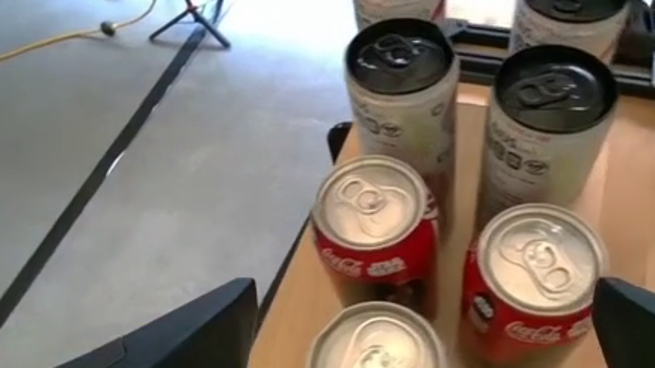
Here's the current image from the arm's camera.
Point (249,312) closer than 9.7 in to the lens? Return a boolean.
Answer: true
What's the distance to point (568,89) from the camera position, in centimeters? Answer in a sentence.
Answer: The z-distance from the camera to point (568,89) is 20.7 cm.
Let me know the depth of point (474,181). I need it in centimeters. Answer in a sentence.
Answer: Point (474,181) appears at a camera distance of 36.7 cm.
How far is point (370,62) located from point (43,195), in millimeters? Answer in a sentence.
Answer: Point (43,195) lies at a distance from point (370,62) of about 1823 mm.
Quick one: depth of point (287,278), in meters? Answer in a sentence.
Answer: The distance between the lens and point (287,278) is 0.352 m.
